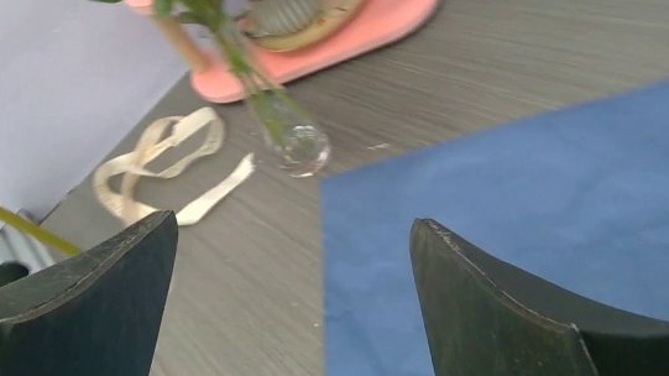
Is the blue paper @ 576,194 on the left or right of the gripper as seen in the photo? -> Right.
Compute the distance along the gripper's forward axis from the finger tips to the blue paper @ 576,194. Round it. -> 18 cm.
